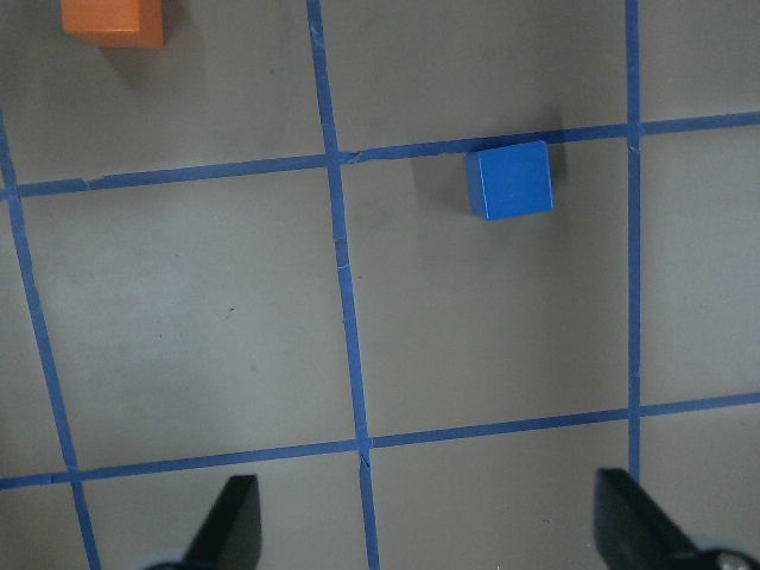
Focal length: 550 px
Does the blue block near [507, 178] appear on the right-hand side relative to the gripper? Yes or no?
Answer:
Yes.
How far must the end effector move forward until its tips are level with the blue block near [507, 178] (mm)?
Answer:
About 238 mm along the axis.
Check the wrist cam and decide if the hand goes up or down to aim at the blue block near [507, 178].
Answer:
Direction: up.
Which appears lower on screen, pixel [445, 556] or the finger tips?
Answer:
Pixel [445, 556] is lower in the image.
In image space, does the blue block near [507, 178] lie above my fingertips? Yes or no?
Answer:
Yes.
